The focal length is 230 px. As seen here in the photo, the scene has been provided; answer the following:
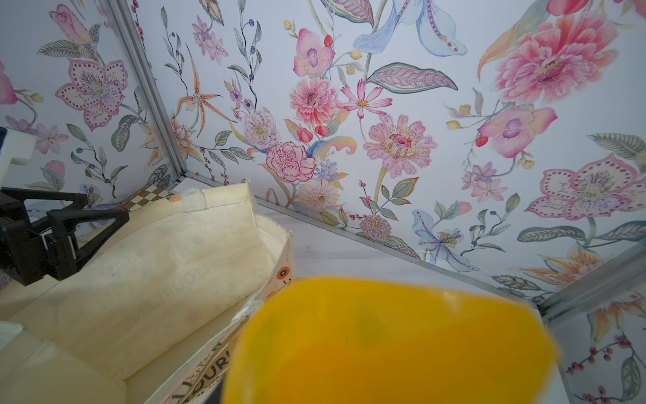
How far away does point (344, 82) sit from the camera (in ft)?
1.556

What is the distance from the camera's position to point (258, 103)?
1.894 feet

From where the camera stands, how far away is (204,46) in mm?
535

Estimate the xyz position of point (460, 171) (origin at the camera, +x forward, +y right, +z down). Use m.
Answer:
(0.498, 0.321, -0.045)

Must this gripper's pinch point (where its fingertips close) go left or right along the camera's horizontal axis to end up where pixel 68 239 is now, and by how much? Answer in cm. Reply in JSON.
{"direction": "left", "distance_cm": 25.0}

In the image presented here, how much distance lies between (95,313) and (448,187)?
0.686m

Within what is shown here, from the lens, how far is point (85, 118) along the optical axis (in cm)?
55.7

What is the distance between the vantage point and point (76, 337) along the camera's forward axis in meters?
0.310

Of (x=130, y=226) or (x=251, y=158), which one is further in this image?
(x=251, y=158)

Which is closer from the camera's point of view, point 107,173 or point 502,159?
point 502,159

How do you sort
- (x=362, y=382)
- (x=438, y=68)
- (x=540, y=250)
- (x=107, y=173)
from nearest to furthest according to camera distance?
(x=362, y=382)
(x=438, y=68)
(x=540, y=250)
(x=107, y=173)

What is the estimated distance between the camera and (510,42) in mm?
352

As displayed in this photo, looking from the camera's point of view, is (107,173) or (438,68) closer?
(438,68)

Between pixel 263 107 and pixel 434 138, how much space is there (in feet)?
1.339

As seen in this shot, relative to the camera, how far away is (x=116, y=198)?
2.236 feet

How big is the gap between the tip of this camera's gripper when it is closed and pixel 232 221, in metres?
0.335

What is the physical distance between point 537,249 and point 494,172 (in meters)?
0.232

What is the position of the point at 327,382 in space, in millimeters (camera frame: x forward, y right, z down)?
(78, 4, 61)

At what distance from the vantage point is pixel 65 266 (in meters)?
0.234

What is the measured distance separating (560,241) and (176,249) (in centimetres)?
79.5

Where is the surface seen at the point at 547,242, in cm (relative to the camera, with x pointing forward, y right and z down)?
(51.7, 53.2, 10.5)

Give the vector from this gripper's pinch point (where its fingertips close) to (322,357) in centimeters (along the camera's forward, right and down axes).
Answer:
(-0.4, 0.2, 1.1)

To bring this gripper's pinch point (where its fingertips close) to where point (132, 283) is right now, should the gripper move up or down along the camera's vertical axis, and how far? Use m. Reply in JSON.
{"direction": "down", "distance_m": 0.082}

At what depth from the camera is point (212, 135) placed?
700 millimetres

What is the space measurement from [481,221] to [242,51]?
0.677 meters

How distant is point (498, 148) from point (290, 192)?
0.524 meters

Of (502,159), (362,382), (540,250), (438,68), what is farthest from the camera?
(540,250)
